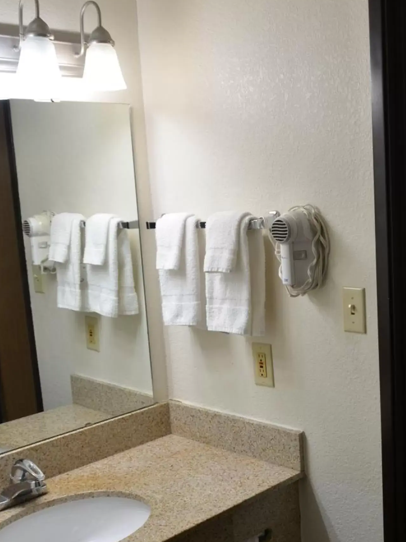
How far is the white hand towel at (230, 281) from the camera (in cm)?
178.7
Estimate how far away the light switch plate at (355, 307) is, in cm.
163.6
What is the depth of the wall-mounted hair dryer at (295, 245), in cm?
164.9
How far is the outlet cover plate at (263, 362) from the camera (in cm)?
188.0
